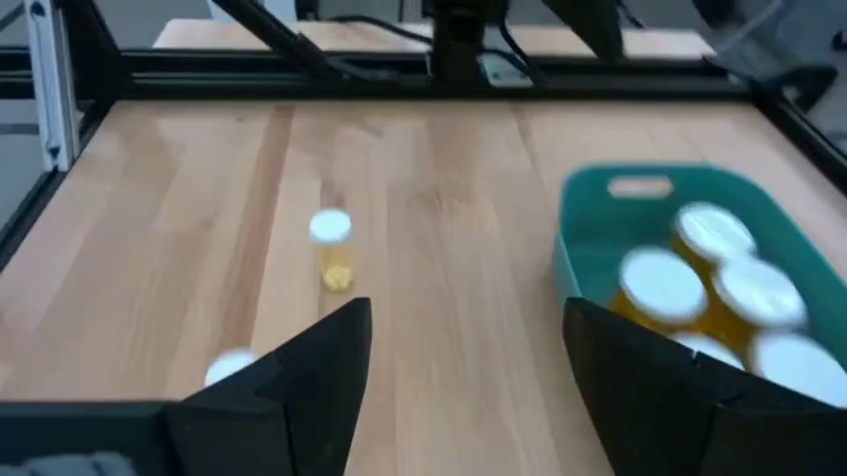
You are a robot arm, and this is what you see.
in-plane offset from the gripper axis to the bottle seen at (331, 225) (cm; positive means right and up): -7.0, -3.1
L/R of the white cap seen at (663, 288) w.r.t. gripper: right
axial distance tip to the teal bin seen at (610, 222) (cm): 21.9
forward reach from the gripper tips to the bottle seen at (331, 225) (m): 0.160
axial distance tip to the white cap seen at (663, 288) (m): 0.122
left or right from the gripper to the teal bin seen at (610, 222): right
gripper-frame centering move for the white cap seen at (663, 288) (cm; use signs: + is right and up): 12.5, -5.6
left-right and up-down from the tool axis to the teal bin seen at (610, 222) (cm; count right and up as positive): 13.2, -4.8
